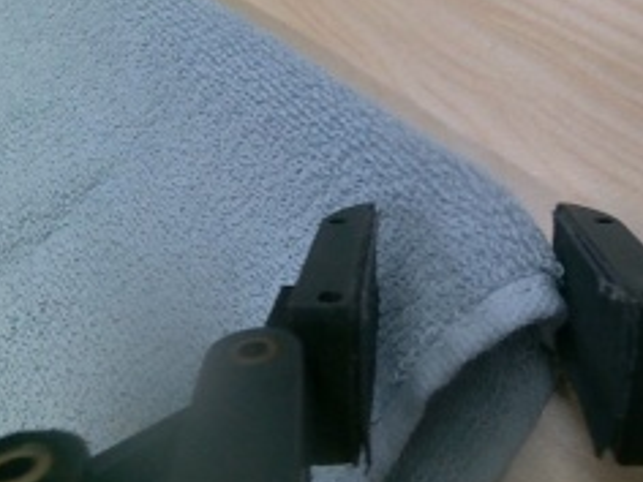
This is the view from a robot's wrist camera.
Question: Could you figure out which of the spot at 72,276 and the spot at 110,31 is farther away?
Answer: spot at 110,31

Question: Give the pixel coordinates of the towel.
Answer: 42,164

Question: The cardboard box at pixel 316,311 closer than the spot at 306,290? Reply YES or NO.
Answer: no cardboard box in this image

